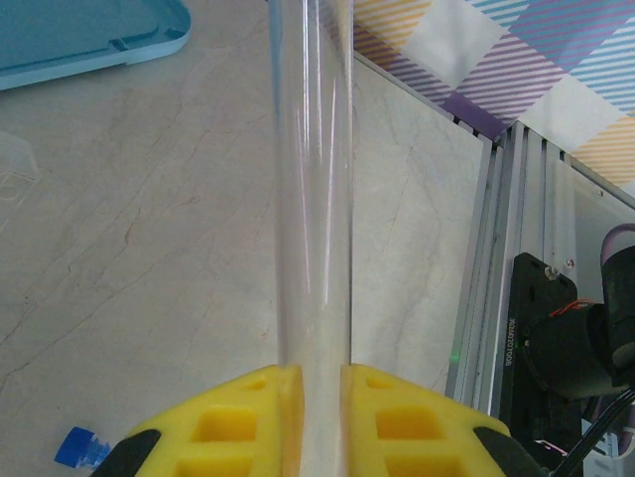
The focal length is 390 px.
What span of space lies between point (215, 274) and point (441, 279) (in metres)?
0.188

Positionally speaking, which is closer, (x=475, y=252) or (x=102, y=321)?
(x=102, y=321)

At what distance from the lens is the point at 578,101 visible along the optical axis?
45.9 cm

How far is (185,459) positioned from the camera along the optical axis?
0.186 feet

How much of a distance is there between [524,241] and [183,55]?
0.370 m

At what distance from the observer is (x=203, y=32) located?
35.3 cm

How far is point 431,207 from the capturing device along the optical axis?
36.5 cm

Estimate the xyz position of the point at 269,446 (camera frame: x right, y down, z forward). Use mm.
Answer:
(-6, 31, 58)

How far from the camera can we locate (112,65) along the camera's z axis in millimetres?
288

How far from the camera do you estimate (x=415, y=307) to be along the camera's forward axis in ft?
1.005

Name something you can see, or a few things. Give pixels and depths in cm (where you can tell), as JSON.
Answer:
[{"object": "clear tube", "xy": [314, 199]}, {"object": "table", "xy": [150, 249], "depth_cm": 24.7}]

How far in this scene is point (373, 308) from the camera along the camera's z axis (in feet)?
0.954

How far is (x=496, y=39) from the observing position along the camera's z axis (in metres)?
0.440

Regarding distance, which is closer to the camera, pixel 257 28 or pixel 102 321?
pixel 102 321

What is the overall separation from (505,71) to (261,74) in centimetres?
30.1

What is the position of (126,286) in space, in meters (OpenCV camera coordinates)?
(-0.111, 0.028, 0.231)

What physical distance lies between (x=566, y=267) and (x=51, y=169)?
46.2 cm

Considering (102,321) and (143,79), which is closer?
(102,321)
